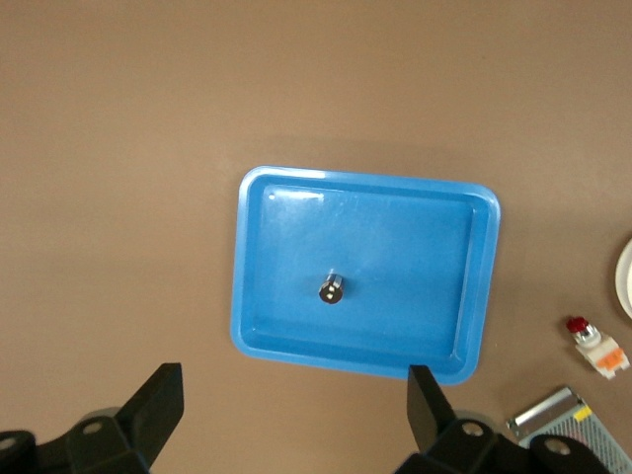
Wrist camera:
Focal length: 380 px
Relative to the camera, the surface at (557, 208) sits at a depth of 19.3 inches.
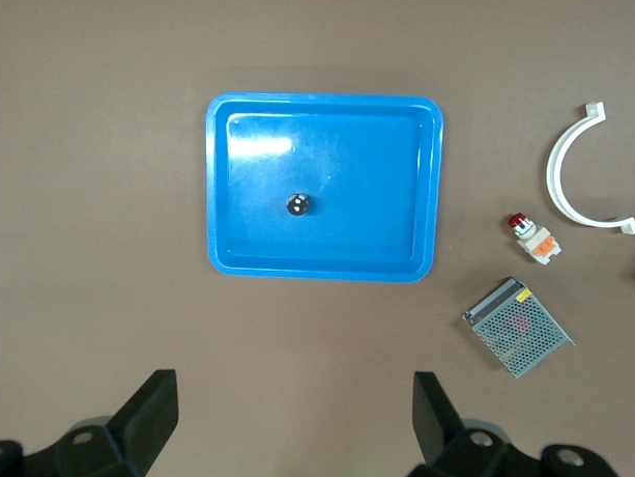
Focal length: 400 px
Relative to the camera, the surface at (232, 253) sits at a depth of 24.6 inches.
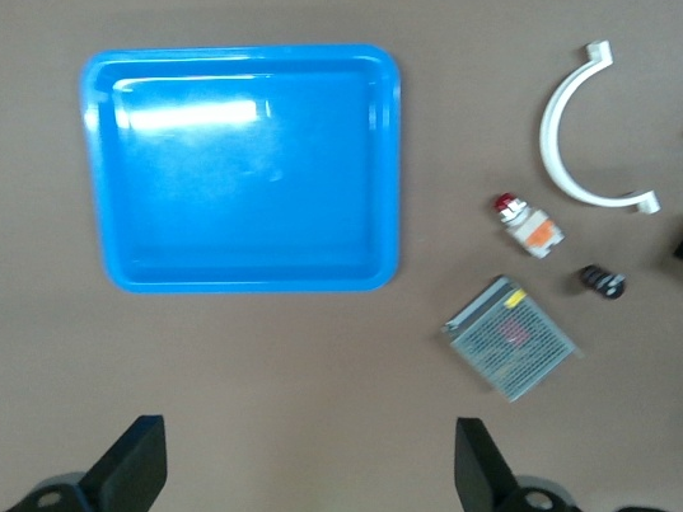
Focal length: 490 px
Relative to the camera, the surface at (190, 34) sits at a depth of 20.8 inches.
